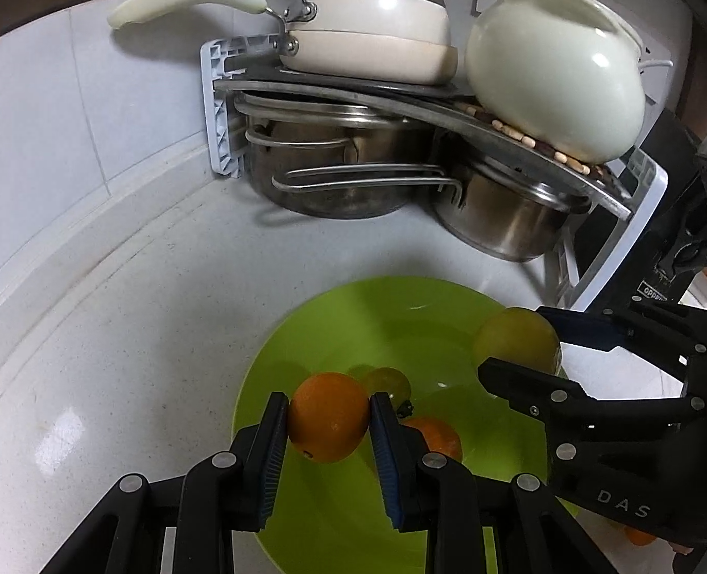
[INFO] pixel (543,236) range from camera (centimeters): 28.0
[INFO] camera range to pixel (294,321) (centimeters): 19.0
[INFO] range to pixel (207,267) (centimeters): 24.2
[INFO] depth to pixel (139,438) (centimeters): 14.0
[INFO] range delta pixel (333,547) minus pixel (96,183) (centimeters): -10.0
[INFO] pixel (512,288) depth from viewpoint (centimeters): 27.2
